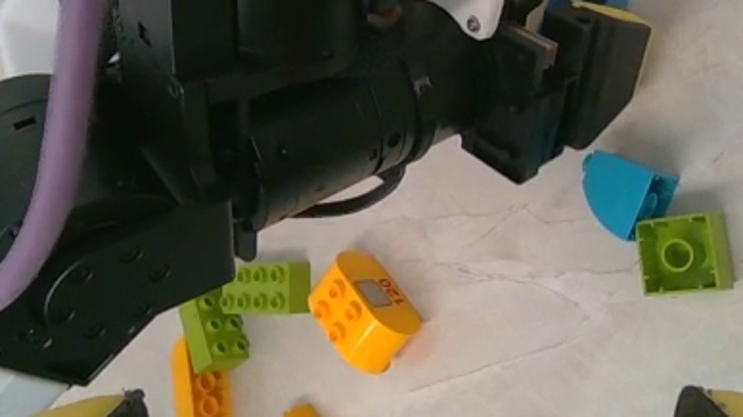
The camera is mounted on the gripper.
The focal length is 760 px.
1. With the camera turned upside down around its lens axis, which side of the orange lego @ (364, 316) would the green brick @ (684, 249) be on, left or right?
Left.
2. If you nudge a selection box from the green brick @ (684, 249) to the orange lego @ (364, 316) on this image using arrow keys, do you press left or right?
Left.
